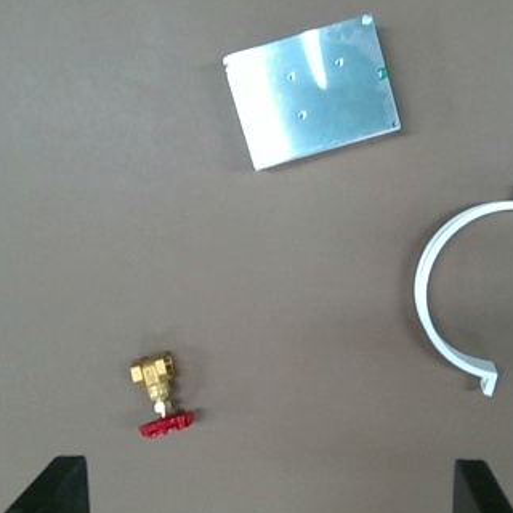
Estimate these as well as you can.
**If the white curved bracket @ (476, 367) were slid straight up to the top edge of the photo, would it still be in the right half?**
Yes.

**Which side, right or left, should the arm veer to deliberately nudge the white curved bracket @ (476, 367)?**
Right.

